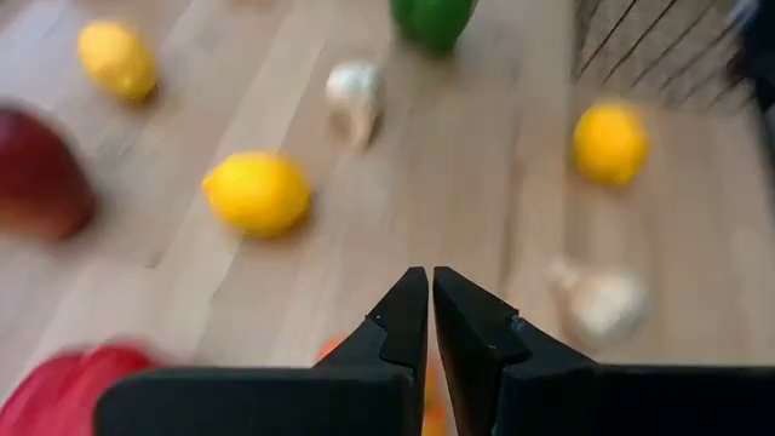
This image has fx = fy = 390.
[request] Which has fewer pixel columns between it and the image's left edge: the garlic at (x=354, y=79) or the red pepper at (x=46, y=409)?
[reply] The red pepper.
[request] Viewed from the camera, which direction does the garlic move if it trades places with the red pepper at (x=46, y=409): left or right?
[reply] Left.
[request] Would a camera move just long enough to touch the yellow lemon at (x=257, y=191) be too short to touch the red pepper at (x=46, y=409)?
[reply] No.
